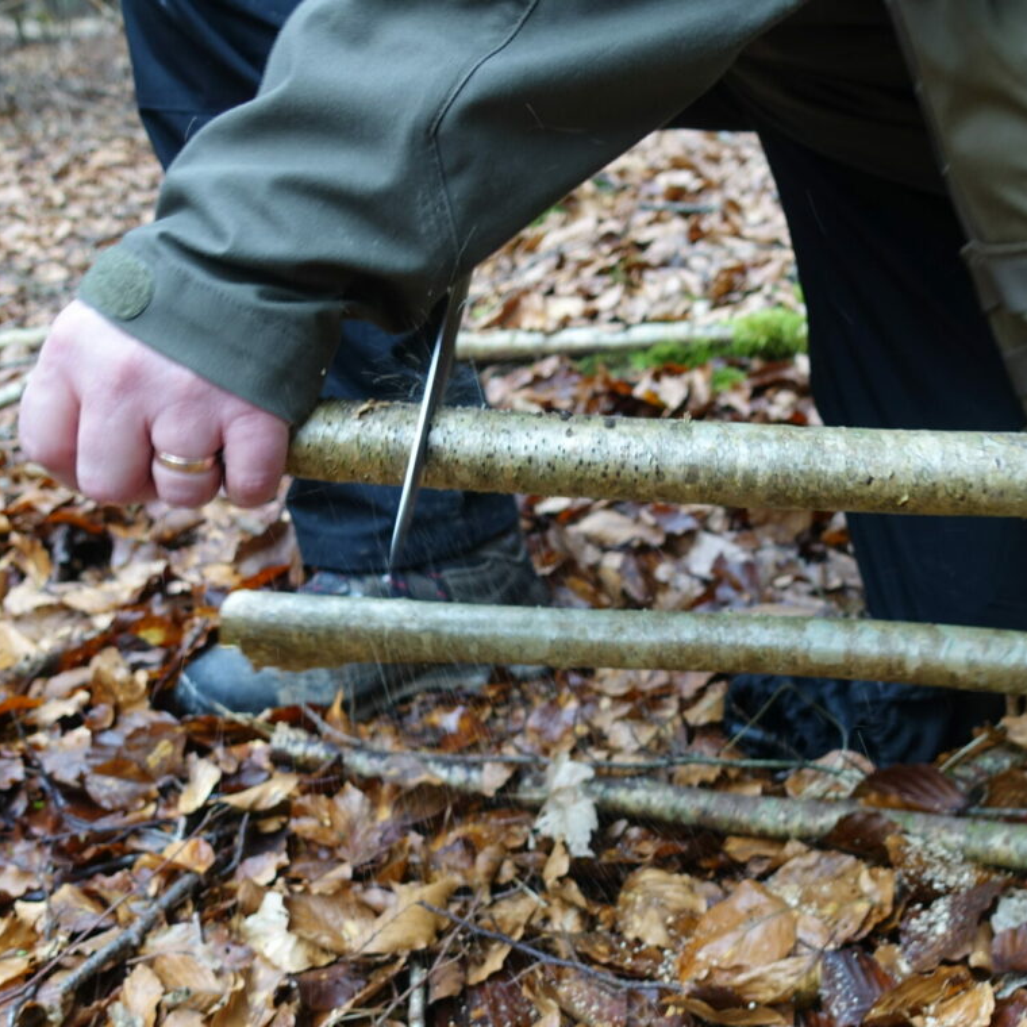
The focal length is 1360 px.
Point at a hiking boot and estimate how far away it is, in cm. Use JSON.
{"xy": [370, 679], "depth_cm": 87.4}
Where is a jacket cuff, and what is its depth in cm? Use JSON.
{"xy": [219, 324], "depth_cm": 56.2}
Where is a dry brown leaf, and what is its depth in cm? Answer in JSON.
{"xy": [834, 897], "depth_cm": 68.1}
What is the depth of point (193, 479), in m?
0.589
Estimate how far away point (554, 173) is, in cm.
58.9
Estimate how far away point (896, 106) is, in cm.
72.8
